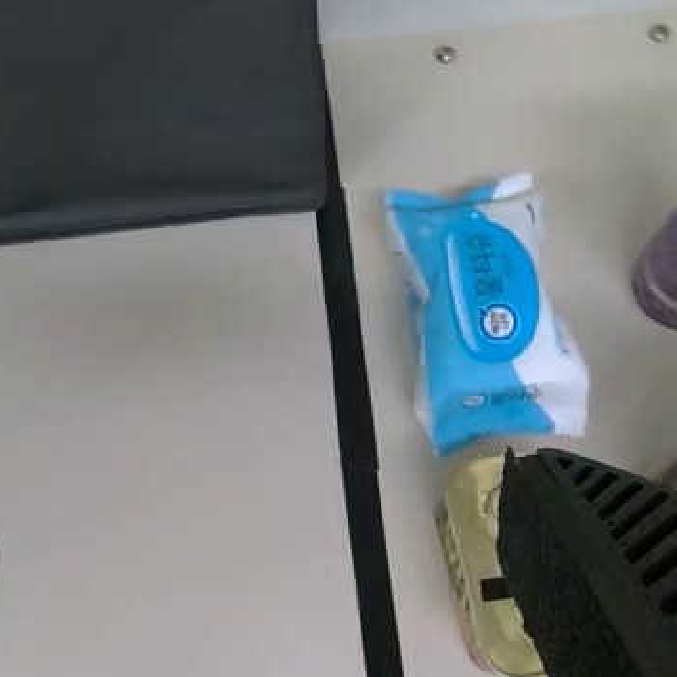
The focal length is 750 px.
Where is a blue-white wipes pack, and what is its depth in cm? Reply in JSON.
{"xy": [500, 364], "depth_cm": 37.2}
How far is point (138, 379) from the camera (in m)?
0.432
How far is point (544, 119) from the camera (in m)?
0.474
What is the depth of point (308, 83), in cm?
37.4
